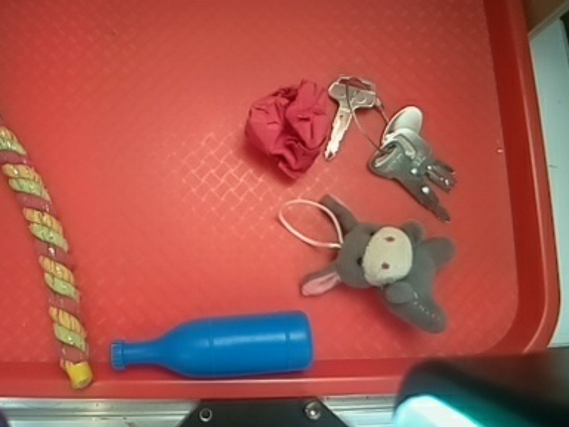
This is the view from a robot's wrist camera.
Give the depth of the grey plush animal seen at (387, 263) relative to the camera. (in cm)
27.6 cm.
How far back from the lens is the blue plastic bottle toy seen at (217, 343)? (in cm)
25.0 cm or so.
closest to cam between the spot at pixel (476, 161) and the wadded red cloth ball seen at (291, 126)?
The wadded red cloth ball seen at (291, 126), by the look of it.
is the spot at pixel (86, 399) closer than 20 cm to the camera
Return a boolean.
false
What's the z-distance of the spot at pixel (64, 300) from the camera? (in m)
Approximately 0.254 m.
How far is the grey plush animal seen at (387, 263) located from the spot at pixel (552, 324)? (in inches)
It's about 4.3 in.
